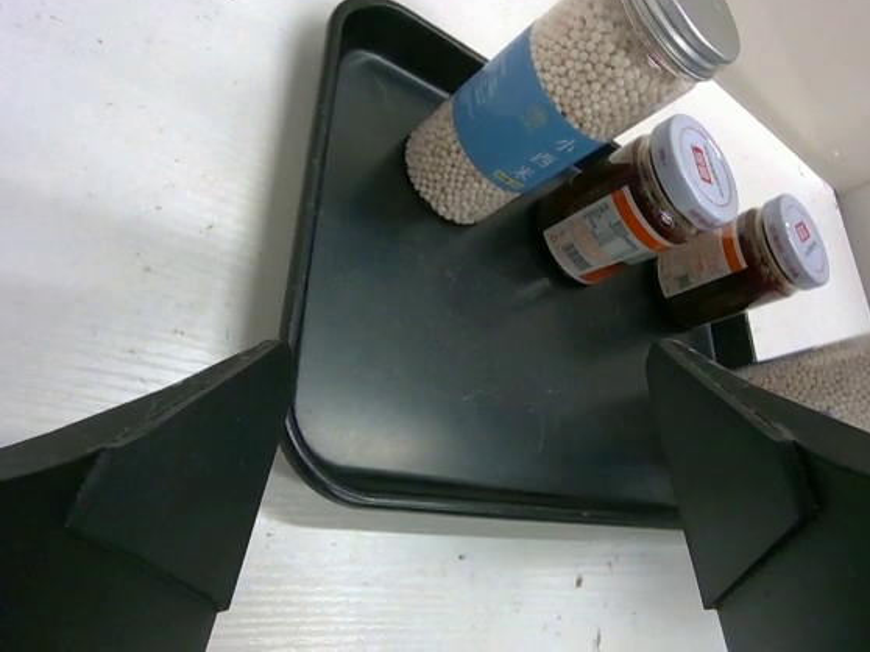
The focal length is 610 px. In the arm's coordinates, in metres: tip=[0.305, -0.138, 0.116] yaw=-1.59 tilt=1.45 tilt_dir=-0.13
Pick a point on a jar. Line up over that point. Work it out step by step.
Jar: at (643, 28)
Where the gripper would land: (301, 433)
Error right in the picture ≈ 0.045 m
Error up in the picture ≈ 0.123 m
Picture right, in the arm's axes = (cos(yaw), sin(yaw)) = (cos(-1.59), sin(-1.59)) = (-0.019, -1.000)
Picture up, in the arm's axes = (-sin(yaw), cos(yaw)) = (1.000, -0.019)
Move = error right × picture right + error up × picture up = 0.045 × (-0.019, -1.000) + 0.123 × (1.000, -0.019) = (0.122, -0.047) m
New position = tip + move = (0.305, -0.138) + (0.122, -0.047) = (0.427, -0.185) m
Length of the move = √(0.122² + (-0.047)²) = 0.131 m
Lined up to begin with (within 0.02 m)? 0.131 ≥ 0.02, so no
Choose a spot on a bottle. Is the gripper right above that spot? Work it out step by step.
Bottle: at (767, 255)
Where the gripper would land: (301, 433)
Error right in the picture ≈ 0.239 m
Error up in the picture ≈ 0.136 m
Picture right, in the arm's axes = (cos(yaw), sin(yaw)) = (cos(-1.59), sin(-1.59)) = (-0.019, -1.000)
Picture up, in the arm's axes = (-sin(yaw), cos(yaw)) = (1.000, -0.019)
Move = error right × picture right + error up × picture up = 0.239 × (-0.019, -1.000) + 0.136 × (1.000, -0.019) = (0.131, -0.242) m
New position = tip + move = (0.305, -0.138) + (0.131, -0.242) = (0.436, -0.380) m
Length of the move = √(0.131² + (-0.242)²) = 0.275 m
Lined up (within 0.02 m)? 0.275 ≥ 0.02, so no
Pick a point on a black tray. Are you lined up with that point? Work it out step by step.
Black tray: at (473, 382)
Where the gripper would land: (301, 433)
Error right in the picture ≈ 0.084 m
Error up in the picture ≈ 0.043 m
Picture right, in the arm's axes = (cos(yaw), sin(yaw)) = (cos(-1.59), sin(-1.59)) = (-0.019, -1.000)
Picture up, in the arm's axes = (-sin(yaw), cos(yaw)) = (1.000, -0.019)
Move = error right × picture right + error up × picture up = 0.084 × (-0.019, -1.000) + 0.043 × (1.000, -0.019) = (0.041, -0.085) m
New position = tip + move = (0.305, -0.138) + (0.041, -0.085) = (0.346, -0.223) m
Length of the move = √(0.041² + (-0.085)²) = 0.094 m
Lined up (within 0.02 m)? 0.094 ≥ 0.02, so no
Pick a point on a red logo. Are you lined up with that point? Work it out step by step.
Red logo: at (697, 152)
Where the gripper would land: (301, 433)
Error right in the picture ≈ 0.146 m
Error up in the picture ≈ 0.152 m
Picture right, in the arm's axes = (cos(yaw), sin(yaw)) = (cos(-1.59), sin(-1.59)) = (-0.019, -1.000)
Picture up, in the arm's axes = (-sin(yaw), cos(yaw)) = (1.000, -0.019)
Move = error right × picture right + error up × picture up = 0.146 × (-0.019, -1.000) + 0.152 × (1.000, -0.019) = (0.149, -0.149) m
New position = tip + move = (0.305, -0.138) + (0.149, -0.149) = (0.454, -0.287) m
Length of the move = √(0.149² + (-0.149)²) = 0.211 m
Lined up (within 0.02 m)? 0.211 ≥ 0.02, so no
